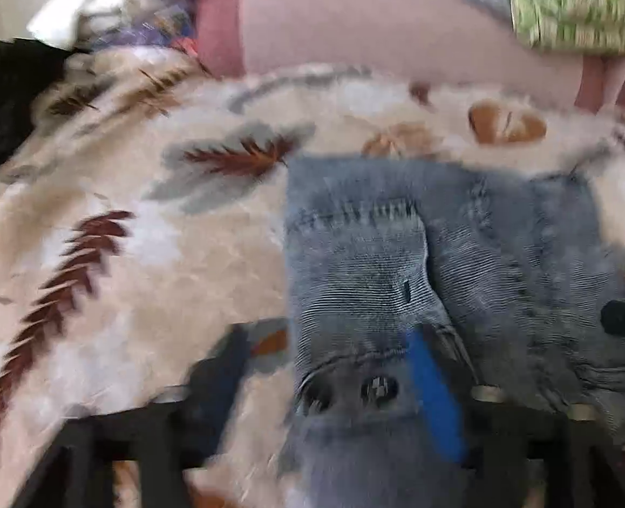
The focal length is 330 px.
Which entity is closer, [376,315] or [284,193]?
[376,315]

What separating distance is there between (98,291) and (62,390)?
75 mm

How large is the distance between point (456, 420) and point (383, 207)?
133 millimetres

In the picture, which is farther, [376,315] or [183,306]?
[183,306]

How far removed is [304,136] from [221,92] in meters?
0.176

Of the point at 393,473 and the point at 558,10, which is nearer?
the point at 393,473

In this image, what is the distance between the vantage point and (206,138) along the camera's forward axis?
31.6 centimetres

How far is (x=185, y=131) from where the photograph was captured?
1.072 feet

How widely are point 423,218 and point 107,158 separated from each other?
1.015 ft

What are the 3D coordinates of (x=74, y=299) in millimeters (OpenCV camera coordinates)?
(-170, 34, 191)

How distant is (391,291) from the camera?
0.151 metres

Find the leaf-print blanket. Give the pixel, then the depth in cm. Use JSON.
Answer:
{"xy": [123, 253], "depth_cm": 21.8}

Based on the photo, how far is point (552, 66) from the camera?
40.4 centimetres

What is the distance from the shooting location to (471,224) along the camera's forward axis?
0.176 metres

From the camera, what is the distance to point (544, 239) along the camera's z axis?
0.172 meters

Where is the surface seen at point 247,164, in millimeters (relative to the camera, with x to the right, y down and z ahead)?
(-58, -79, 284)

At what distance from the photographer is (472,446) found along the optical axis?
5.7 centimetres

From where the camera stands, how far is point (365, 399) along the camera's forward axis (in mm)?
123

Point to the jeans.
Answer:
(442,264)
